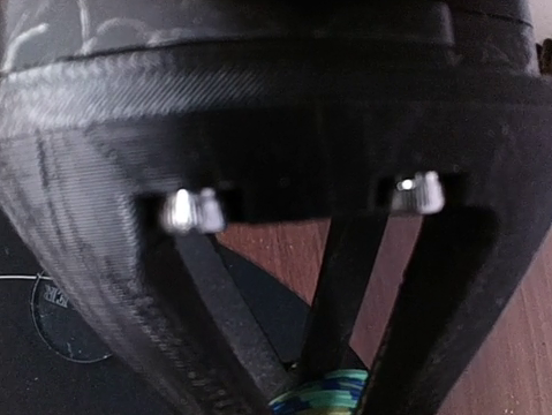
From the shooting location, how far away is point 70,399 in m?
0.177

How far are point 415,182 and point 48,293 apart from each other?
214 mm

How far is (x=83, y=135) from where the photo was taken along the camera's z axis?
0.102ft

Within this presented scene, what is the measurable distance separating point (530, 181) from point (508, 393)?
332 millimetres

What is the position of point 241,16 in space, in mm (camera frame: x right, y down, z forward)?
(-3, -17, 32)

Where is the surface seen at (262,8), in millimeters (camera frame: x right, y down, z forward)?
(-2, -18, 32)

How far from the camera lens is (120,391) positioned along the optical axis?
0.188 meters

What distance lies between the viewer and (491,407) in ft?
0.849

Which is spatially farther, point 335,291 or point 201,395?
point 335,291

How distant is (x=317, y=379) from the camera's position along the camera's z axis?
8.3 centimetres

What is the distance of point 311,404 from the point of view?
2.92 inches

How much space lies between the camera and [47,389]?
17.5 cm

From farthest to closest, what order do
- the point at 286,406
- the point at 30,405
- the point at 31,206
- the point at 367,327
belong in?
1. the point at 367,327
2. the point at 30,405
3. the point at 286,406
4. the point at 31,206

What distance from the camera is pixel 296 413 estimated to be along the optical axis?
72 millimetres

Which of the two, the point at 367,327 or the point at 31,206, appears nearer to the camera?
the point at 31,206

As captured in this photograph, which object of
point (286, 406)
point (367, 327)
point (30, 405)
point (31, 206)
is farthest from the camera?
point (367, 327)

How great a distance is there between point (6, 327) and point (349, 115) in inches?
8.94

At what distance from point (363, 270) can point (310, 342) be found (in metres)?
0.021

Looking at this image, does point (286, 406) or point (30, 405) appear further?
point (30, 405)

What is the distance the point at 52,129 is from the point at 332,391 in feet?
0.237

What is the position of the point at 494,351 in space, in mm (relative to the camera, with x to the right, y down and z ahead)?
(182, 121, 278)

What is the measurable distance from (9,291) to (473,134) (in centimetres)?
23.4

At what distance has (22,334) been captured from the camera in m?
0.180
